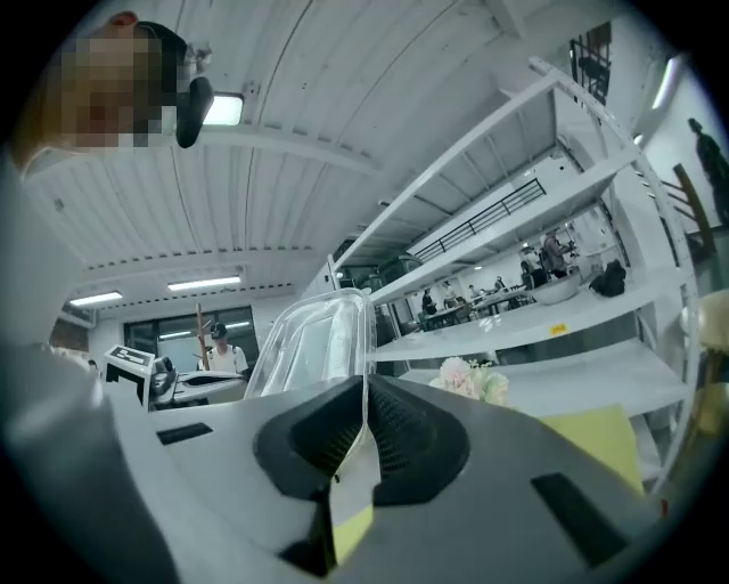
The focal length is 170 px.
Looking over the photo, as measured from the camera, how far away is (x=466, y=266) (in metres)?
1.125

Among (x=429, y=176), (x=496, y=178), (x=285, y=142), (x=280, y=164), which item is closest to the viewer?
(x=429, y=176)

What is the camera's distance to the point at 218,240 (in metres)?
1.981

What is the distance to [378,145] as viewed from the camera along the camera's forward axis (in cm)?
150.0

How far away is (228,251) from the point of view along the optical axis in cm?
230.5

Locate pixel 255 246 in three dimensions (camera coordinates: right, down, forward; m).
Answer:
(-1.790, -0.713, 2.493)

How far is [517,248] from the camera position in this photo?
0.914 m

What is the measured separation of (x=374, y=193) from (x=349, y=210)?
19.39 inches

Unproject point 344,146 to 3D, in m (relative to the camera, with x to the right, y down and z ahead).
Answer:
(-0.209, -1.448, 1.430)

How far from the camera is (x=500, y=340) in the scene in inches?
23.51

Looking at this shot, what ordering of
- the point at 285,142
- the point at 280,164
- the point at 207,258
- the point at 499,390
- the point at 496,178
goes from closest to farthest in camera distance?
the point at 499,390, the point at 496,178, the point at 285,142, the point at 280,164, the point at 207,258

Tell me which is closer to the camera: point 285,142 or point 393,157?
point 285,142

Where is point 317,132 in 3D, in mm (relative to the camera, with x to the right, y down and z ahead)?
(-433, -1419, 1198)

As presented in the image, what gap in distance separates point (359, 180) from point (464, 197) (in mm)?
1364

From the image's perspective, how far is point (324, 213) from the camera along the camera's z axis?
234.2 centimetres

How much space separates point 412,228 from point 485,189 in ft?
2.064

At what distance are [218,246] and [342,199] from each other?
2.005 m

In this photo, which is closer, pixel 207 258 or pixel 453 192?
pixel 453 192

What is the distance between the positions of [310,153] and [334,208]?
3.535 ft

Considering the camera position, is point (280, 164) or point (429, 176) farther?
point (280, 164)

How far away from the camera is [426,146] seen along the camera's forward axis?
1.300m

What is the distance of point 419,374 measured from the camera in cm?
156.2

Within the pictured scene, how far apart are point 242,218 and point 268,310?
9.336ft
